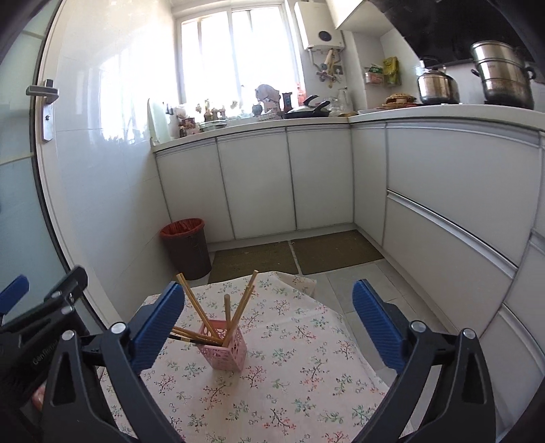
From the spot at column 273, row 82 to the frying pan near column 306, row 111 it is 63.4 cm.
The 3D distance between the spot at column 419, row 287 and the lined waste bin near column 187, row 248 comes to 114.7 cm.
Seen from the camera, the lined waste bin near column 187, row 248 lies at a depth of 103.8 cm.
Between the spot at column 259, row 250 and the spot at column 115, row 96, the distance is 122.1 cm.
